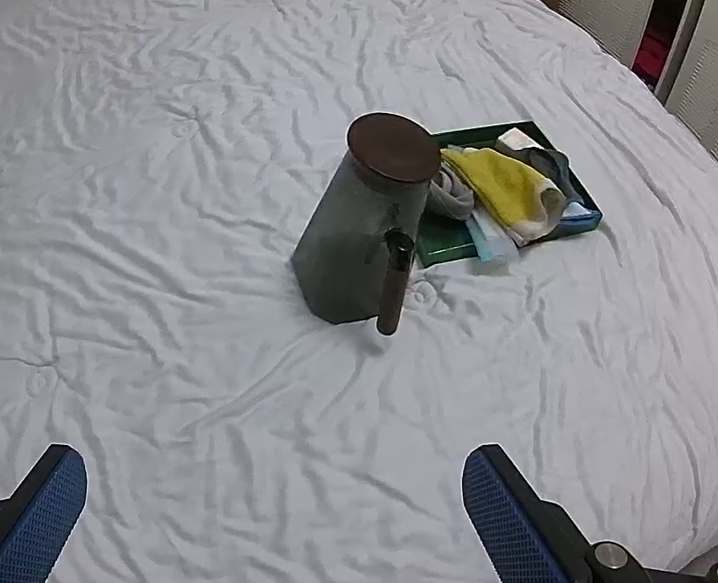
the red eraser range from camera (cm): Not in this picture.
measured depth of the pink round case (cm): Not in frame.
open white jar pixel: Not in this picture.
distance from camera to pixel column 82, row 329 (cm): 52
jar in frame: Yes.
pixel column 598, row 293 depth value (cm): 60
